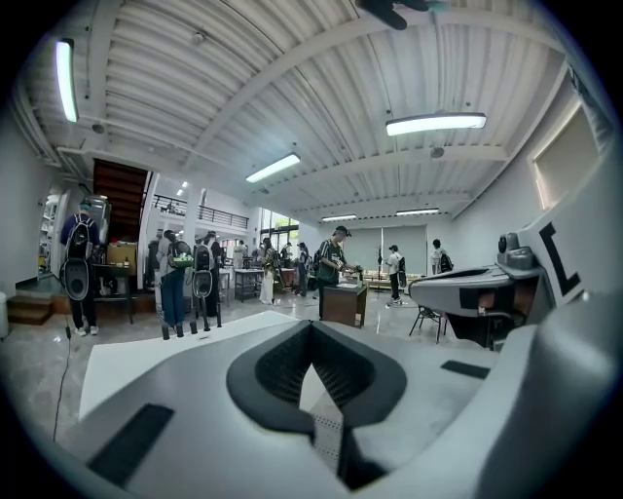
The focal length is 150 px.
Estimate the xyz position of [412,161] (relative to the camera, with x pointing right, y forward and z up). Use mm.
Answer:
(1659, 1879, 1419)

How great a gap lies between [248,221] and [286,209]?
58.03 inches

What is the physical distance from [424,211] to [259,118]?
437.3cm

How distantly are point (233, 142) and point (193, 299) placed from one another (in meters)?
2.99

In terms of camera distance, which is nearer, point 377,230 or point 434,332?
point 434,332

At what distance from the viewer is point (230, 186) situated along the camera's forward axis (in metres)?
3.18

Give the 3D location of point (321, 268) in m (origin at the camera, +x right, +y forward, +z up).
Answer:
(0.196, 2.316, -0.308)

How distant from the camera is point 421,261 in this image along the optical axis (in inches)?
185.51

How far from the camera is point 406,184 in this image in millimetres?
3042

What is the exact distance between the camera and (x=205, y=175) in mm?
2634

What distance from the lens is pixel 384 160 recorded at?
211.8 centimetres

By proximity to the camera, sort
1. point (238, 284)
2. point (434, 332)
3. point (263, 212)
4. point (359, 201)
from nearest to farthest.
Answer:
point (434, 332) → point (238, 284) → point (359, 201) → point (263, 212)

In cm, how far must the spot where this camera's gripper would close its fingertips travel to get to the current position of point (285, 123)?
233.3

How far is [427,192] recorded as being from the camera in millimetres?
3220

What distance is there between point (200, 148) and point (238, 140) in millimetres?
610

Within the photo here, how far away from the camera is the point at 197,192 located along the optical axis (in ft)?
8.34

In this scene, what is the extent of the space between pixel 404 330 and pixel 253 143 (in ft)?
12.93

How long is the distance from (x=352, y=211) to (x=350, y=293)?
11.632ft

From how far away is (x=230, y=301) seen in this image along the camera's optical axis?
10.563 feet

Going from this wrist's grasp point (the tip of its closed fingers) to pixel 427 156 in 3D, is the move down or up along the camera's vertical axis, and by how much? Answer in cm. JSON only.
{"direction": "up", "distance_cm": 153.1}

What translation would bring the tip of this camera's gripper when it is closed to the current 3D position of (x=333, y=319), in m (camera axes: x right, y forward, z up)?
(0.319, 1.766, -0.901)

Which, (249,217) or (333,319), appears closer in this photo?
(333,319)

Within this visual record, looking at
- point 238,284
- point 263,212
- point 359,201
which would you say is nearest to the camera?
point 238,284

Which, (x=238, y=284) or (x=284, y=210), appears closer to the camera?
(x=238, y=284)

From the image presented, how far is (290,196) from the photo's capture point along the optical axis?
4.08 meters

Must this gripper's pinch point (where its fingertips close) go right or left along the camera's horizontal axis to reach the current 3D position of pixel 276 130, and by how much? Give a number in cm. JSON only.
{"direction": "left", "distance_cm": 46.7}

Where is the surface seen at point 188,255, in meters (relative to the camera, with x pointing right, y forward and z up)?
(-1.746, 1.774, -0.096)
